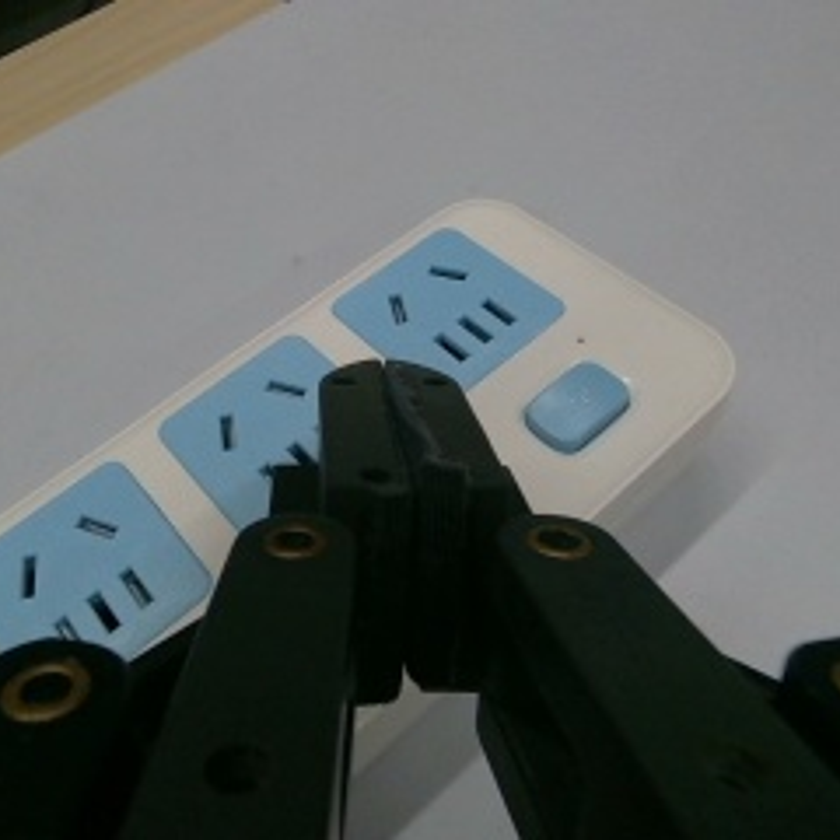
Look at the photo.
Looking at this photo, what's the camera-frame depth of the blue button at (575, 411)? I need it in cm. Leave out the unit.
13.1
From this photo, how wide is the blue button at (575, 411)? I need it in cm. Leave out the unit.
1.2
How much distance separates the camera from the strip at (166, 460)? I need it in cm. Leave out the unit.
13.7
